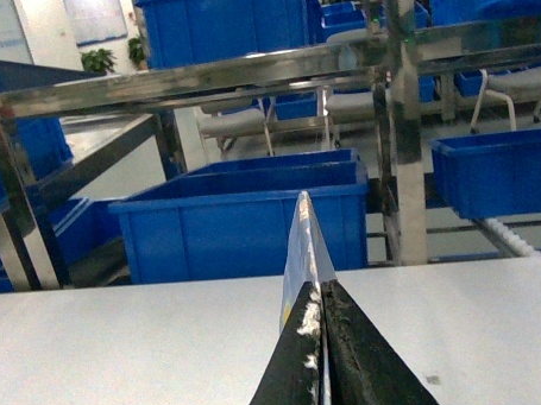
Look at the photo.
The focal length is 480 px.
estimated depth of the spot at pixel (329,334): 0.09 m
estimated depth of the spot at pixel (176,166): 1.56 m
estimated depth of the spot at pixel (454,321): 0.62 m
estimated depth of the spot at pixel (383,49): 0.64 m
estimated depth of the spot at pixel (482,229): 1.14 m
